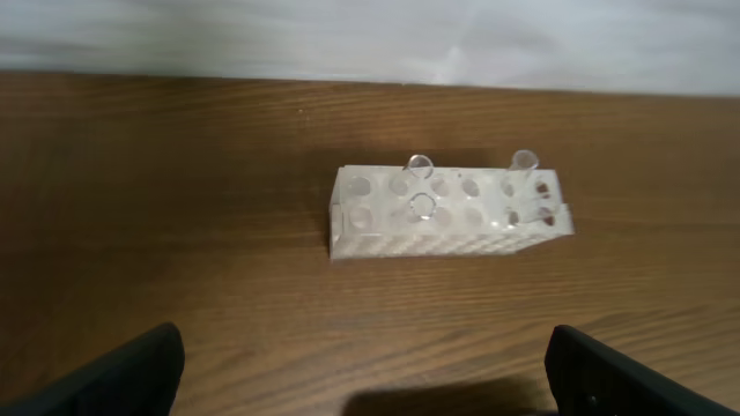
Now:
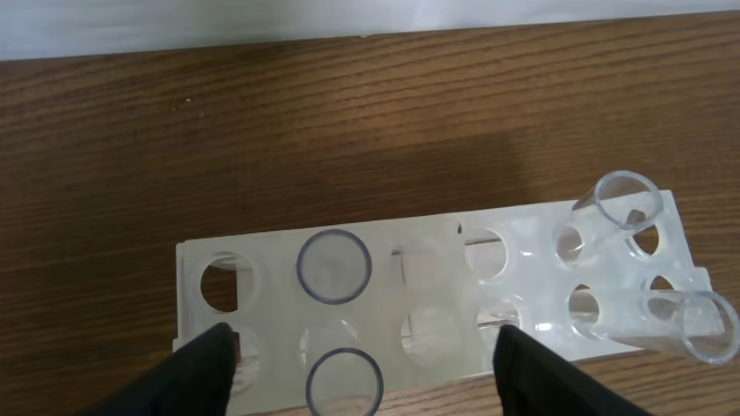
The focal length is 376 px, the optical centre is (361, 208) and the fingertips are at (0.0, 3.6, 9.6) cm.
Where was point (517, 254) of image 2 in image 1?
[485, 190]
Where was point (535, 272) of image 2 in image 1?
[492, 198]
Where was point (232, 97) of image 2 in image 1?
[326, 111]
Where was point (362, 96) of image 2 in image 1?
[400, 119]
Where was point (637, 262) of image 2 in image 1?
[537, 199]
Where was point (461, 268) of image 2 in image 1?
[460, 192]
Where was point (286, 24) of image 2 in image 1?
[359, 73]
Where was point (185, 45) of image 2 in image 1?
[299, 78]
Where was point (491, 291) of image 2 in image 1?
[473, 204]
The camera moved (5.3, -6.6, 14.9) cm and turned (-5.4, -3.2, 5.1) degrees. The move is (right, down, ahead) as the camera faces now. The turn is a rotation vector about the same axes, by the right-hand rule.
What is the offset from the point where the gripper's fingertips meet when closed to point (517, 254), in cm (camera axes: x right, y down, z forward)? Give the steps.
Match in image 1: (485, 190)
Lens distortion: small
Corrected for the turn = (485, 190) rotated by (5.4, 3.2, -5.1) degrees = (506, 141)
Parallax in y = 141 - 254 = -113 px
Pixels from centre = 141 - 208 = -67 px
Depth = (focal length * move down - pixels from centre * move ahead) / parallax = (376 * (-6.6) - (-67) * 14.9) / (-113) = (-2481.6 - (-998.3)) / (-113) = -1483.3 / (-113) = 13.1 cm
Right of the camera = (x - centre x) * depth / focal length = (517 - 361) * 13.1 / 376 = 5.4 cm
Down from the camera = (y - centre y) * depth / focal length = (254 - 208) * 13.1 / 376 = 1.6 cm
Offset = (right, down, depth) - fingertips = (5.4, 1.6, 13.1) - (0.0, 3.6, 9.6) = (5.4, -2.0, 3.5) cm
Between the fingers? no
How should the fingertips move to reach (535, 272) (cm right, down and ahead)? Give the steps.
Match in image 1: (492, 198)
Lens distortion: small
Corrected for the turn = (492, 198) rotated by (5.4, 3.2, -5.1) degrees = (514, 149)
Parallax in y = 149 - 272 = -123 px
Pixels from centre = 149 - 208 = -59 px
Depth = (focal length * move down - pixels from centre * move ahead) / parallax = (376 * (-6.6) - (-59) * 14.9) / (-123) = (-2481.6 - (-879.1)) / (-123) = -1602.5 / (-123) = 13.0 cm
Right of the camera = (x - centre x) * depth / focal length = (535 - 361) * 13.0 / 376 = 6.0 cm
Down from the camera = (y - centre y) * depth / focal length = (272 - 208) * 13.0 / 376 = 2.2 cm
Offset = (right, down, depth) - fingertips = (6.0, 2.2, 13.0) - (0.0, 3.6, 9.6) = (6.0, -1.4, 3.4) cm
Between the fingers? no
